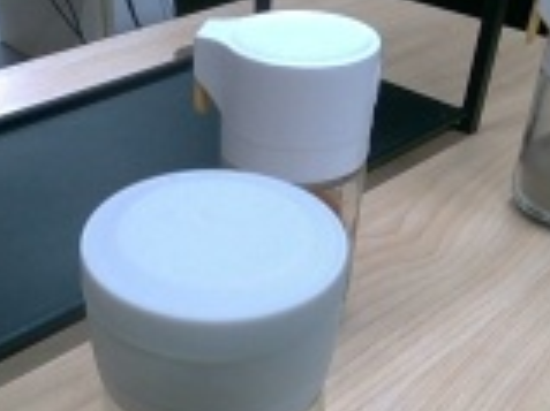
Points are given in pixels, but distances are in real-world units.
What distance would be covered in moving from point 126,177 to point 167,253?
28.1 centimetres

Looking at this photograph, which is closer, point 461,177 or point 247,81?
point 247,81

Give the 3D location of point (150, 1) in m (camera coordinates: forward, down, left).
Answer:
(2.229, -0.603, 0.374)

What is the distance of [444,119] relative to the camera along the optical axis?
1.638 ft

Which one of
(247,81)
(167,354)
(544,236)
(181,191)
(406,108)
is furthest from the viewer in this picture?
(406,108)

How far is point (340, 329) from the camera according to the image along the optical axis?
346mm

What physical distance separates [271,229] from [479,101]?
0.37 meters

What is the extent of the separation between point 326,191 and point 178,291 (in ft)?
0.53

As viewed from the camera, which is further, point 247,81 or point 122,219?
point 247,81

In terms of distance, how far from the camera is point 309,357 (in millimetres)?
156

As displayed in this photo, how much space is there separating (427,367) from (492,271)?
0.274ft

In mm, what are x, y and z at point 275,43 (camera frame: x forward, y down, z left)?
(281, -59, 1)

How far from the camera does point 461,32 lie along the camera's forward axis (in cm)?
67.5

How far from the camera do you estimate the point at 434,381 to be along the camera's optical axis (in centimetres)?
32.1

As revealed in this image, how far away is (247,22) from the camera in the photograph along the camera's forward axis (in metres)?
0.30

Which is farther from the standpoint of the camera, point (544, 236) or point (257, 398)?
point (544, 236)

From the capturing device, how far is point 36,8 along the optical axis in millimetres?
2161

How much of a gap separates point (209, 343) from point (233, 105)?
156 millimetres

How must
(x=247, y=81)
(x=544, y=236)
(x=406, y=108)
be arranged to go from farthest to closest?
(x=406, y=108) → (x=544, y=236) → (x=247, y=81)

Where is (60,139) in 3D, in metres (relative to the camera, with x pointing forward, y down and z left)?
(0.463, -0.041, 0.135)

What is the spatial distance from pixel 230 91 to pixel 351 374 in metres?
0.13

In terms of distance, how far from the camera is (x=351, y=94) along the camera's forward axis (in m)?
0.28

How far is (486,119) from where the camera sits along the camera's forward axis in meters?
0.54
